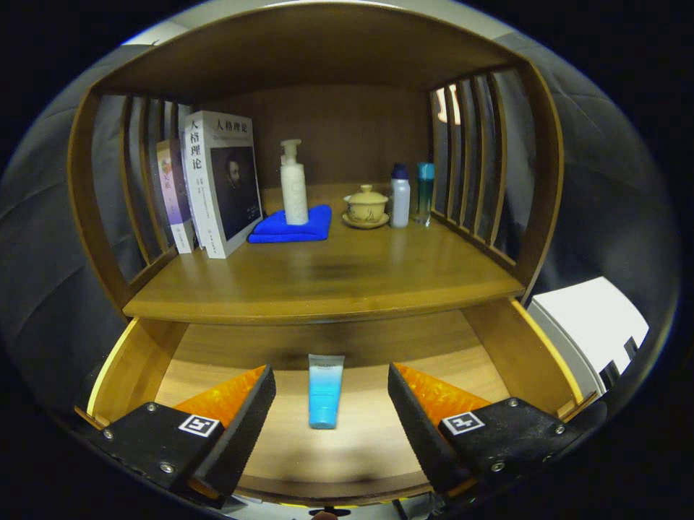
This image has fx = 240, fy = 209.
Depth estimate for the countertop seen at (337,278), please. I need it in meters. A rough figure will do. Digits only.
0.28
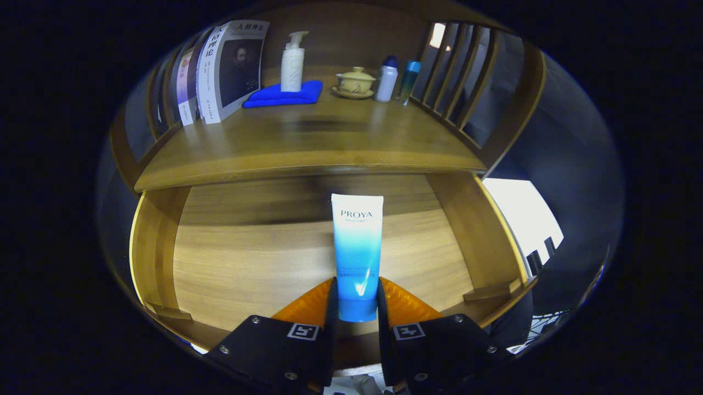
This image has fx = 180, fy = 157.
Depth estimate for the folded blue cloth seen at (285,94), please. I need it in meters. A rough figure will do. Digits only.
0.24
